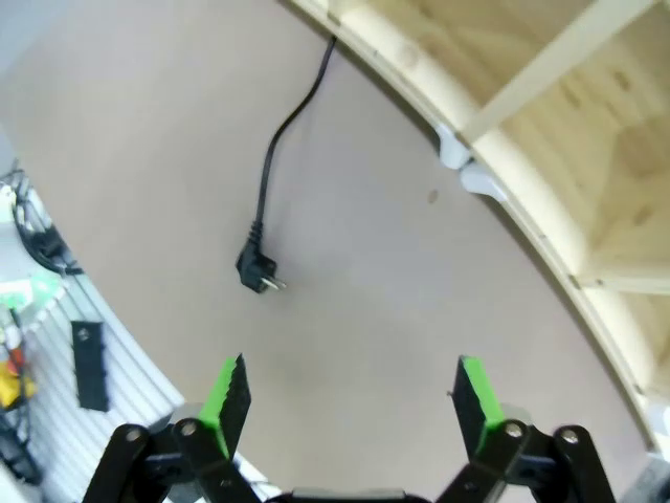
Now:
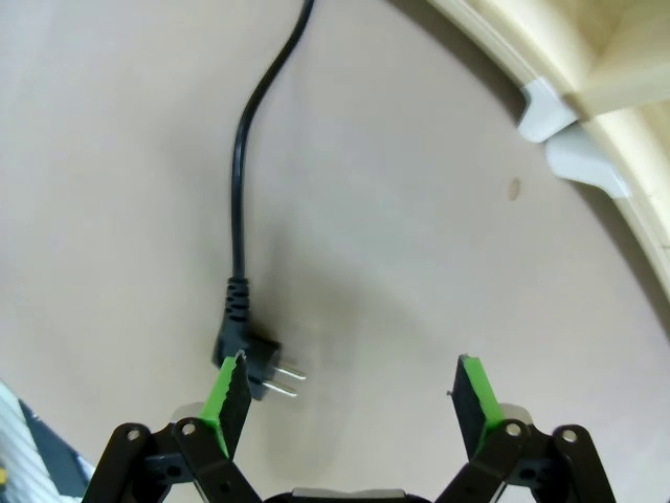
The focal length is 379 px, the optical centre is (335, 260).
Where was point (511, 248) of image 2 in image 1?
[427, 232]
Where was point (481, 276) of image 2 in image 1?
[404, 246]
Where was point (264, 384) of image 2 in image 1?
[261, 278]
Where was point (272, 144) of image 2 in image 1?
[288, 155]
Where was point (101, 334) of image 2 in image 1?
[169, 250]
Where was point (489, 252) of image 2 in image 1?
[411, 232]
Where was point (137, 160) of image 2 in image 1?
[211, 154]
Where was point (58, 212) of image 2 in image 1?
[157, 175]
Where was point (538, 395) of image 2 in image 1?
[449, 342]
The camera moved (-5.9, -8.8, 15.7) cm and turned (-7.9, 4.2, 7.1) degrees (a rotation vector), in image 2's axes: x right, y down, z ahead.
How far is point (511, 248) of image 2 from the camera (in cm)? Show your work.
Match in image 1: (427, 232)
Lens distortion: too large to triangulate
Estimated depth ≈ 24.3 cm
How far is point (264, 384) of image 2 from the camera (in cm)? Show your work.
Match in image 1: (261, 278)
Lens distortion: small
With the camera's turn undone = (261, 278) rotated by (7.9, -4.2, -7.1) degrees = (231, 237)
Parallax in y = 237 - 384 = -147 px
Pixels from centre = 237 - 260 = -23 px
Depth = (focal length × move down - pixels from centre × move ahead) / parallax = (379 × (-8.8) - (-23) × 15.7) / (-147) = (-3335.2 - (-361.1)) / (-147) = -2974.1 / (-147) = 20.2 cm
